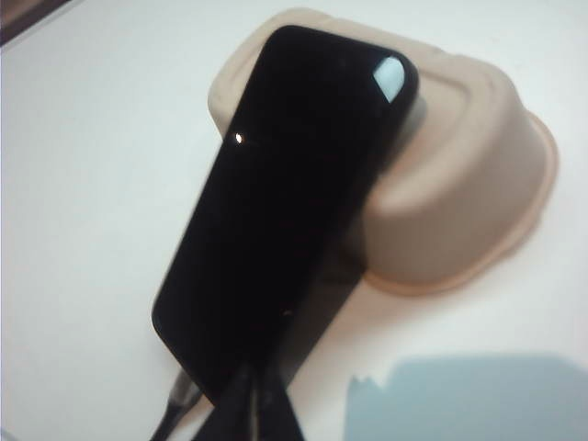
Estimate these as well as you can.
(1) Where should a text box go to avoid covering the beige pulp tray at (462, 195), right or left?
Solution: left
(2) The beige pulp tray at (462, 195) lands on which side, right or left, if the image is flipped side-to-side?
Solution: left
